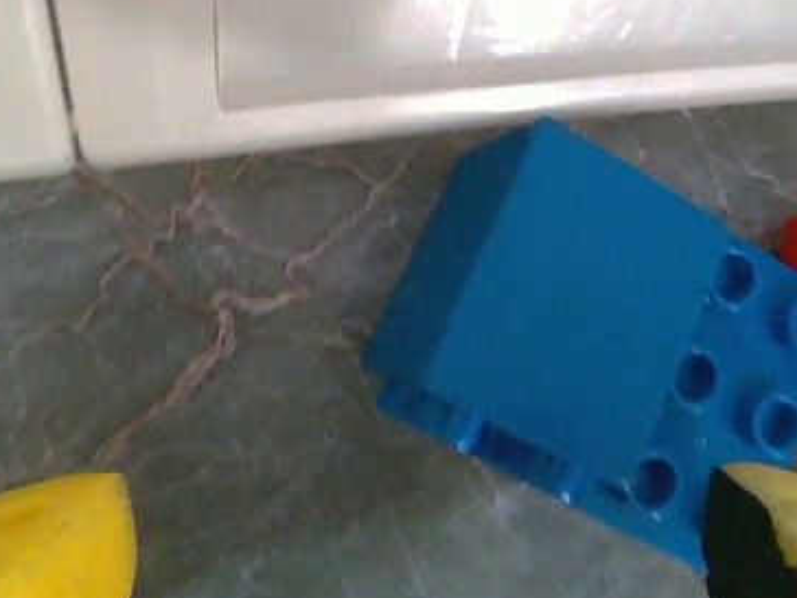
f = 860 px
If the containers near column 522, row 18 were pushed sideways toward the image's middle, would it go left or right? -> Left
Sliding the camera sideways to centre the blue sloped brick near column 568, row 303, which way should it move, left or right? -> Right
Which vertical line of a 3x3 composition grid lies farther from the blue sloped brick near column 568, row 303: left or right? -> Left
